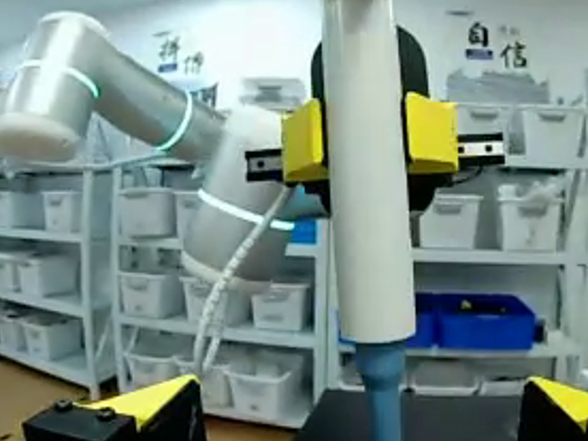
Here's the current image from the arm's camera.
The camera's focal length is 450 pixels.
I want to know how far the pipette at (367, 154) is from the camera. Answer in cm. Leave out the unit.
13
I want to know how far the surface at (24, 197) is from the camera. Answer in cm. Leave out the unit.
269
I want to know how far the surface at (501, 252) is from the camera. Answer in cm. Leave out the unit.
175
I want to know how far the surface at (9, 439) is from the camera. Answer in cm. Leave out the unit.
168
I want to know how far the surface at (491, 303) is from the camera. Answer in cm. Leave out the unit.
210
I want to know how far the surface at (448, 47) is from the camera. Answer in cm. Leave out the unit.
233
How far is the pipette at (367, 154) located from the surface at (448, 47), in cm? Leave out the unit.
255
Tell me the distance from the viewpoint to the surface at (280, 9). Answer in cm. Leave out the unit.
265
